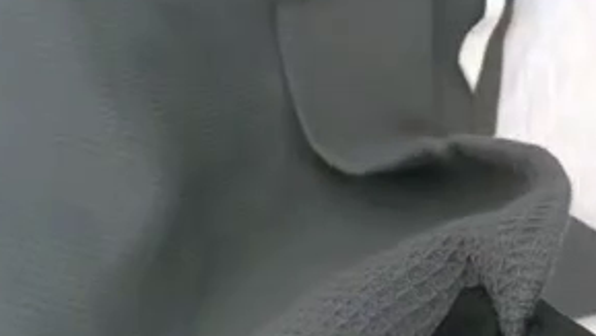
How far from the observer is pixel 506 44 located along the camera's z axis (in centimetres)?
34.6

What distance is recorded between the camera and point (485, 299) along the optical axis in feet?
0.31

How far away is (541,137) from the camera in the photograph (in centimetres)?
33.5

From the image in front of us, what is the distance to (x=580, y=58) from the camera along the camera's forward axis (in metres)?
0.34
